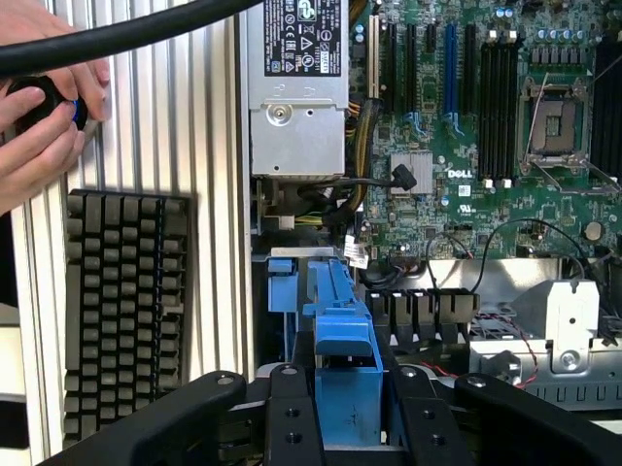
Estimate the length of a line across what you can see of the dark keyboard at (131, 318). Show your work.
Real size ≈ 12.1 cm
Edges: (66, 318), (182, 319)
Apparent size = √((182 − 66)² + (319 − 318)²) = 116 px
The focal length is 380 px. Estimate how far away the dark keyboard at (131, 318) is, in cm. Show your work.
Depth = focal length × real size ÷ apparent size = 380 × 12.1 ÷ 116 = 39.6 cm
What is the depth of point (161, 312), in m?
0.41
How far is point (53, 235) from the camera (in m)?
0.43
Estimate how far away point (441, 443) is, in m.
0.08
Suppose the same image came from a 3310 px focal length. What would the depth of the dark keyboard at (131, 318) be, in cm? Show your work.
Depth = focal length × real size ÷ apparent size = 3310 × 12.1 ÷ 116 = 345.3 cm
